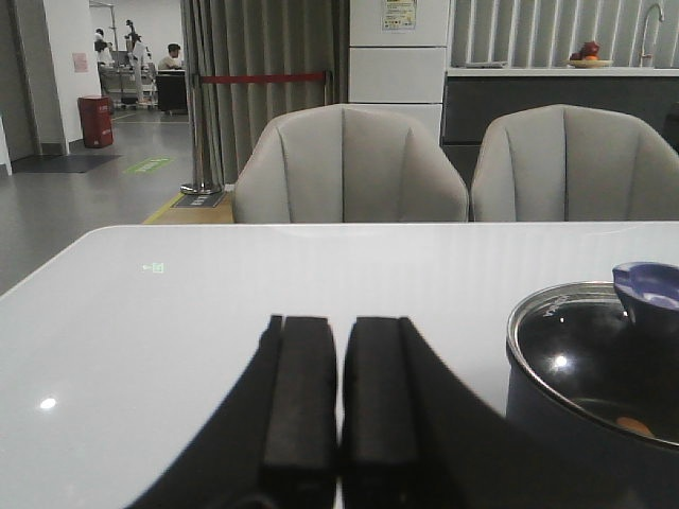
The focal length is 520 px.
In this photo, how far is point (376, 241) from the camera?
2.640 ft

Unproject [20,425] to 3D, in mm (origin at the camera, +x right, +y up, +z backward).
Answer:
(-246, -150, -404)

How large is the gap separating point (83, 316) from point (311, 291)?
251 millimetres

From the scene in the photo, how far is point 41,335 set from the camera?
525 millimetres

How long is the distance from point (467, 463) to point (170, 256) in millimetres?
709

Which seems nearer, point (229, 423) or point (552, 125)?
point (229, 423)

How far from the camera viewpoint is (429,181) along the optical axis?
3.586ft

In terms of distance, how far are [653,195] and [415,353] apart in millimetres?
1195

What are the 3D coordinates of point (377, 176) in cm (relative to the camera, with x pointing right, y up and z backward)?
(8.1, 12.1, -115.1)

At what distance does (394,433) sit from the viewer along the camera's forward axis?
8.2 centimetres

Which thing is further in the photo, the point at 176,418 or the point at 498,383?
the point at 498,383

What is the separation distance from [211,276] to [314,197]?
50.6cm

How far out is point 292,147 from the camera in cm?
112.5

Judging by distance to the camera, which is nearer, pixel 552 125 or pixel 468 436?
pixel 468 436

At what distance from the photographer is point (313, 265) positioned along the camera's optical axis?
712 millimetres

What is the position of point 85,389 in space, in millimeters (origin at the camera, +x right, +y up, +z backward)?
(-218, -136, -448)

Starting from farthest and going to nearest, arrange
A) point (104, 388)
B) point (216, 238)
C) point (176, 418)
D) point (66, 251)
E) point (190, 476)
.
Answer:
point (216, 238)
point (66, 251)
point (104, 388)
point (176, 418)
point (190, 476)

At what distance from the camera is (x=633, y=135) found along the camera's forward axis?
1.136m

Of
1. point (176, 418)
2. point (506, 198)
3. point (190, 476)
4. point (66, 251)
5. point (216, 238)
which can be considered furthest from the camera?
point (506, 198)

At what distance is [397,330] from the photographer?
0.356ft

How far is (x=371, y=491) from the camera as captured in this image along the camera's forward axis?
0.077m

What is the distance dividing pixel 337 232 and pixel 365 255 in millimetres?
107

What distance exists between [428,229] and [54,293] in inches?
21.38
